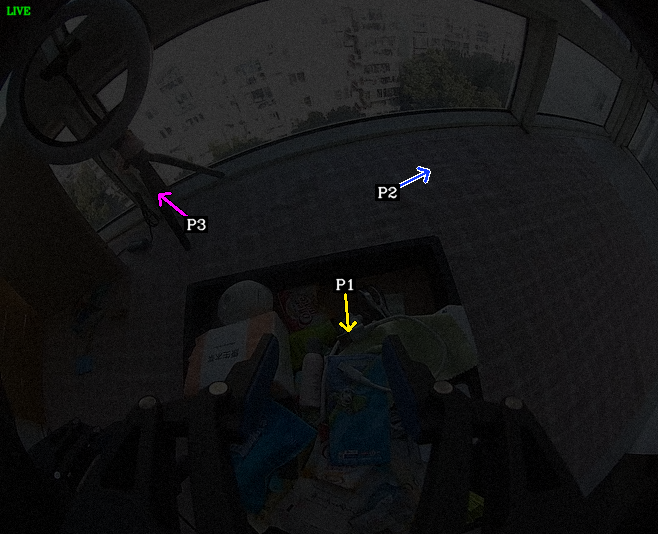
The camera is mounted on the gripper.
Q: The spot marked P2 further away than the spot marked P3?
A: Yes.
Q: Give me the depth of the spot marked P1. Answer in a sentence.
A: Relative to the camera, the spot marked P1 sits at a depth of 9.2 in.
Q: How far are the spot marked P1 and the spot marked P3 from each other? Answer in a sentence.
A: The vector from the spot marked P1 to the spot marked P3 has a length of 13.2 in.
